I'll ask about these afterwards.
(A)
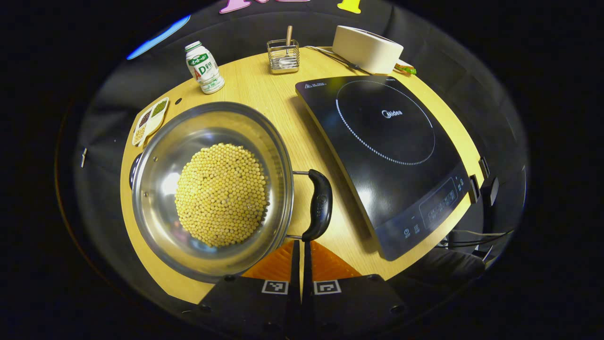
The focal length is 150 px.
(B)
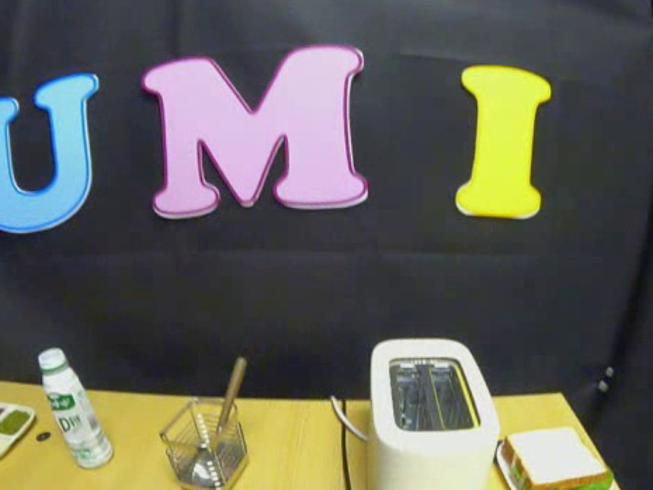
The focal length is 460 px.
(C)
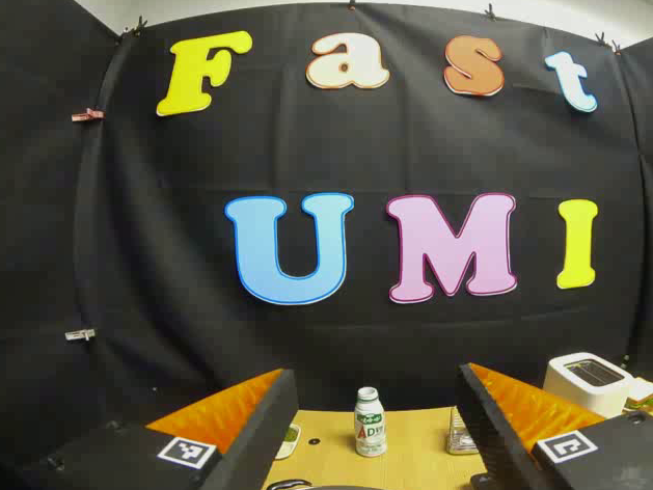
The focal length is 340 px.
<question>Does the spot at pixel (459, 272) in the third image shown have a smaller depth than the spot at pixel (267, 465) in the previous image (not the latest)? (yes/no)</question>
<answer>no</answer>
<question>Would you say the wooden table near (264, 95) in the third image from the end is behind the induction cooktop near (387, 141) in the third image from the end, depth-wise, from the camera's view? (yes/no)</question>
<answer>yes</answer>
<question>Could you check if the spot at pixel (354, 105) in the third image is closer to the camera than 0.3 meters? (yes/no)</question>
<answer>no</answer>
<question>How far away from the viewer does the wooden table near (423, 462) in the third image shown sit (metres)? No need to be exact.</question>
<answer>0.50 meters</answer>
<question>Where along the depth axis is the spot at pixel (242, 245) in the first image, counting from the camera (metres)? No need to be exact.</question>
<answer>0.18 meters</answer>
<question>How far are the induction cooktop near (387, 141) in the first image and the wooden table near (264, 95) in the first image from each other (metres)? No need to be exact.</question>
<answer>0.26 meters</answer>
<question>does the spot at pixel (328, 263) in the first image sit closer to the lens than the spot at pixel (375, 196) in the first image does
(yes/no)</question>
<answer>yes</answer>
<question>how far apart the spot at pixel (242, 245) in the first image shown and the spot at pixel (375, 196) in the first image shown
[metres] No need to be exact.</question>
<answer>0.19 meters</answer>
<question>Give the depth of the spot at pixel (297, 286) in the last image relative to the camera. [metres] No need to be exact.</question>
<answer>0.82 meters</answer>
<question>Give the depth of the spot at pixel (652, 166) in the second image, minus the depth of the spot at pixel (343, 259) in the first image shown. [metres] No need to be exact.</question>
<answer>0.63 meters</answer>
